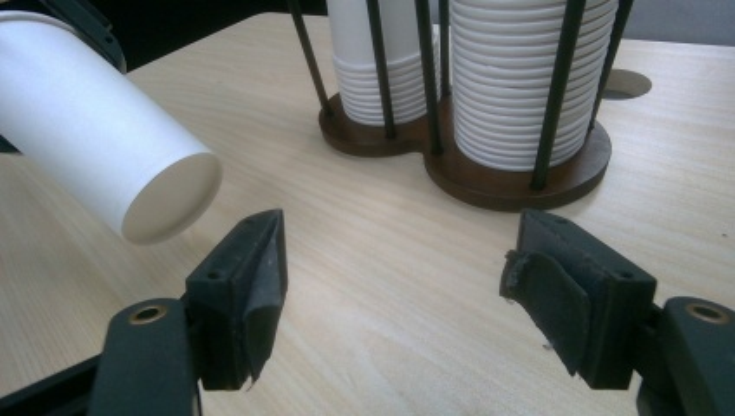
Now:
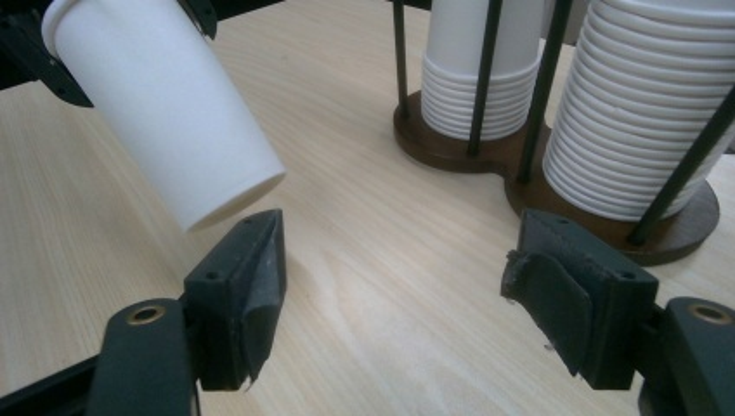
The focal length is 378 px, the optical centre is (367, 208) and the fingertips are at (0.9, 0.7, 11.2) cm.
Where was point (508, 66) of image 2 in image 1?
[402, 51]
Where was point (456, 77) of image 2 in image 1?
[360, 67]
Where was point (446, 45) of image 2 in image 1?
[347, 42]
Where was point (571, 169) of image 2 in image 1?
[473, 132]
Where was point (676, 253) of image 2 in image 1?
[578, 192]
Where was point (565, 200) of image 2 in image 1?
[475, 161]
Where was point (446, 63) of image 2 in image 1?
[350, 57]
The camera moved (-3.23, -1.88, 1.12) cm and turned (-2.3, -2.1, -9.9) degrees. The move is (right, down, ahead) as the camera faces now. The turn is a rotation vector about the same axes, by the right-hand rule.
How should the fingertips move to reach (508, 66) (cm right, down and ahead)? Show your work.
Match in image 1: (402, 51)
Lens distortion: small
Corrected for the turn = (402, 51) rotated by (2.3, 2.1, 9.9) degrees = (445, 42)
Disparity in x = 445 − 508 = -63 px
Pixels from centre = 445 − 367 = 78 px
Depth = (focal length × move right − pixels from centre × move ahead) / disparity = (378 × (-3.23) − 78 × 1.12) / (-63) = (-1220.94 − 87.36) / (-63) = -1308.3 / (-63) = 20.8 cm
Right of the camera = (x − centre x) × depth / focal length = (508 − 367) × 20.8 / 378 = 7.8 cm
Down from the camera = (y − centre y) × depth / focal length = (66 − 208) × 20.8 / 378 = -7.8 cm
Offset = (right, down, depth) − fingertips = (7.8, -7.8, 20.8) − (0.9, 0.7, 11.2) = (6.9, -8.5, 9.6) cm
Between the fingers? no
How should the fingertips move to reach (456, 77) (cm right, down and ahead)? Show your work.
Match in image 1: (360, 67)
Lens distortion: small
Corrected for the turn = (360, 67) rotated by (2.3, 2.1, 9.9) degrees = (400, 51)
Disparity in x = 400 − 456 = -56 px
Pixels from centre = 400 − 367 = 33 px
Depth = (focal length × move right − pixels from centre × move ahead) / disparity = (378 × (-3.23) − 33 × 1.12) / (-56) = (-1220.94 − 36.96) / (-56) = -1257.9 / (-56) = 22.5 cm
Right of the camera = (x − centre x) × depth / focal length = (456 − 367) × 22.5 / 378 = 5.3 cm
Down from the camera = (y − centre y) × depth / focal length = (77 − 208) × 22.5 / 378 = -7.8 cm
Offset = (right, down, depth) − fingertips = (5.3, -7.8, 22.5) − (0.9, 0.7, 11.2) = (4.4, -8.5, 11.3) cm
Between the fingers? no
